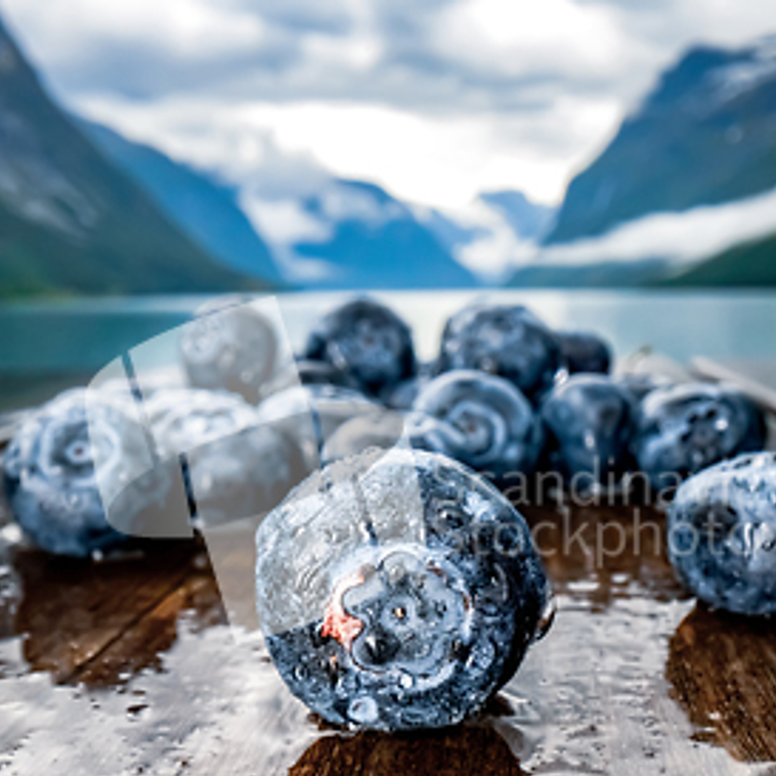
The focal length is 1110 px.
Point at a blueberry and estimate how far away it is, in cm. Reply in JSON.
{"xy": [399, 592], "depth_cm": 5.8}
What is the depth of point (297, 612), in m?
0.06
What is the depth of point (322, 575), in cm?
6.0
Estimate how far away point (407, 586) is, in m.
0.06
